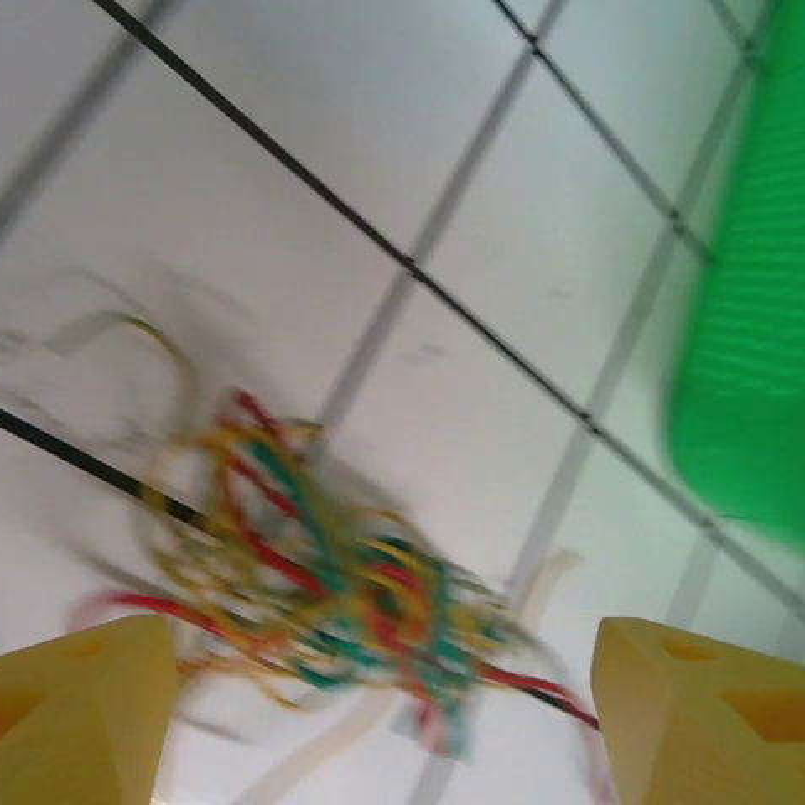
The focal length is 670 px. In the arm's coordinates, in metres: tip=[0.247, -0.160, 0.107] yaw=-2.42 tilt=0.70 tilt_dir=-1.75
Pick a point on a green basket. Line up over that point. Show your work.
Green basket: at (792, 394)
Where the gripper would land: (175, 520)
Error right in the picture ~ 0.189 m
Error up in the picture ~ 0.032 m
Picture right, in the arm's axes = (cos(yaw), sin(yaw)) = (cos(-2.42), sin(-2.42)) = (-0.751, -0.661)
Picture up, in the arm's axes = (-sin(yaw), cos(yaw)) = (0.661, -0.751)
Move = error right * picture right + error up * picture up = 0.189 * (-0.751, -0.661) + 0.032 * (0.661, -0.751) = (-0.121, -0.149) m
Target = tip + move = (0.247, -0.160) + (-0.121, -0.149) = (0.126, -0.309) m
Distance to move = sqrt((-0.121)**2 + (-0.149)**2) = 0.192 m
Lined up before moving (within 0.02 m)? 0.192 >= 0.02, so no
